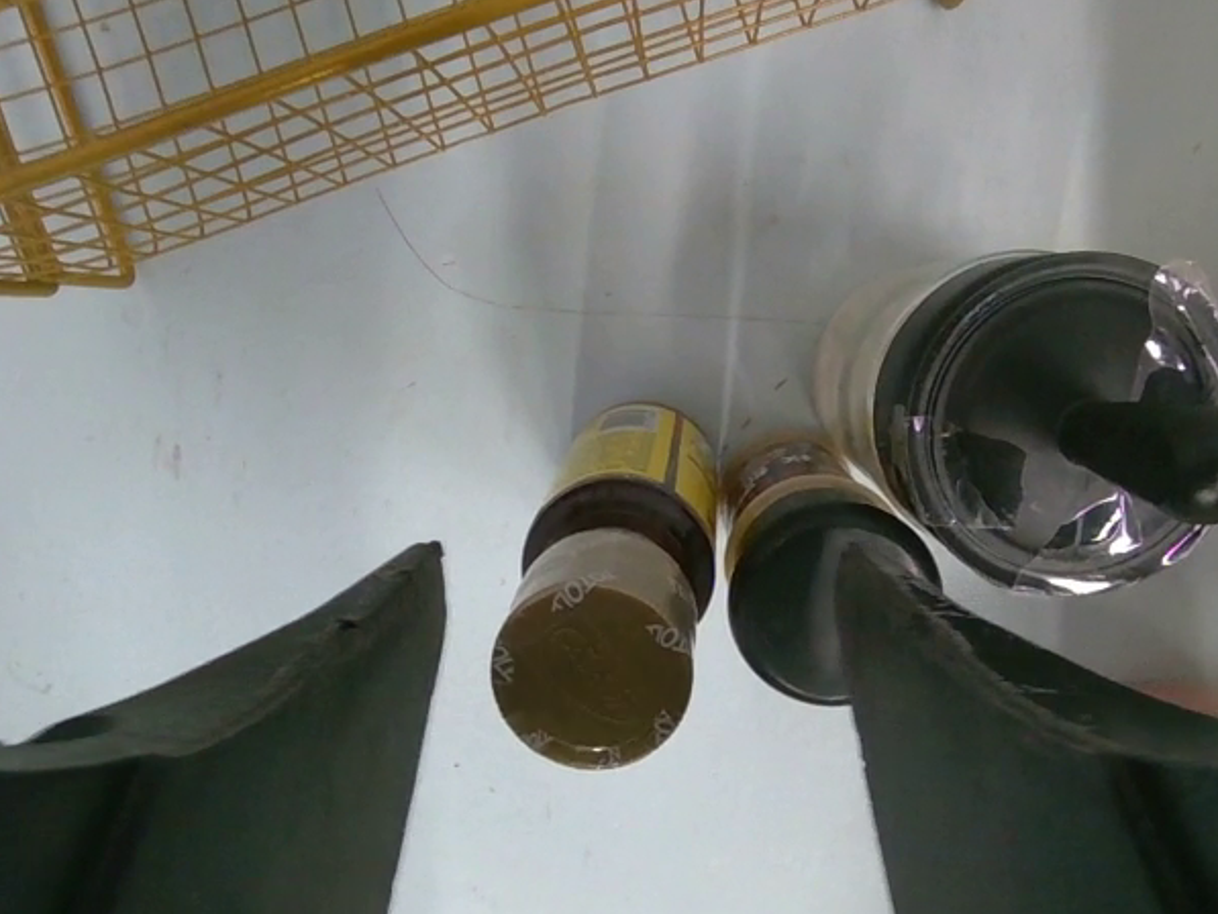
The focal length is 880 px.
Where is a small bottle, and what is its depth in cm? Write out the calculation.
Position in the image: (796, 502)
Edges: (734, 637), (874, 494)
Apparent size = sqrt((874 - 734)**2 + (637 - 494)**2) = 200 px
Physical size ~ 3.9 cm
Depth = focal length * physical size / apparent size = 880 * 3.9 / 200 = 17.2 cm
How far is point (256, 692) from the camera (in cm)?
8.5
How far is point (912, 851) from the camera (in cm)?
10.5
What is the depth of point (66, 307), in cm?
26.9
